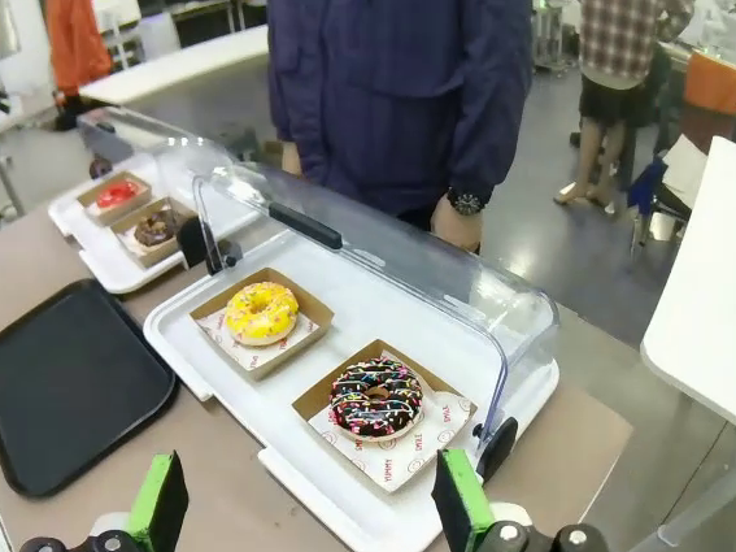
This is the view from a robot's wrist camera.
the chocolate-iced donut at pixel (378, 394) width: 9.3 cm
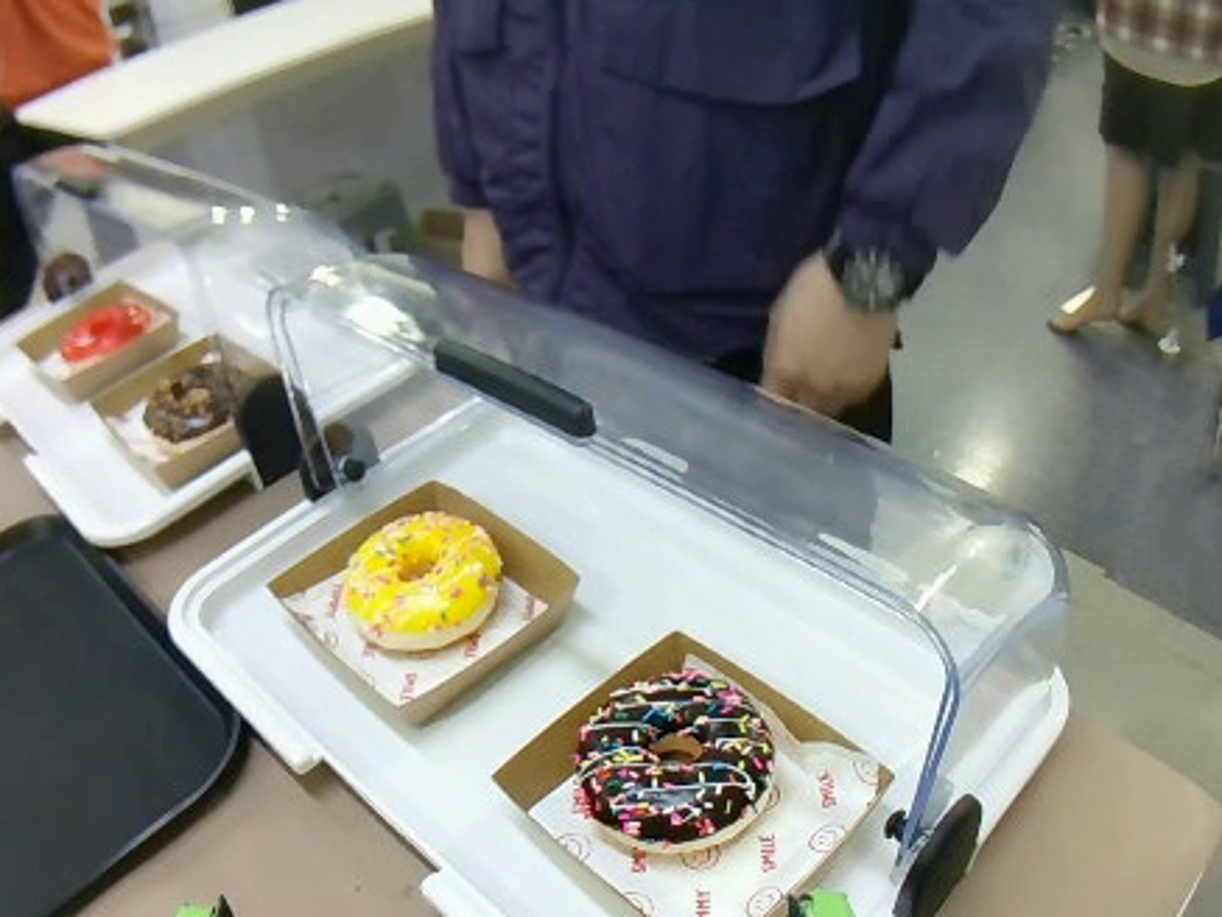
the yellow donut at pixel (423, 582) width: 9.0 cm
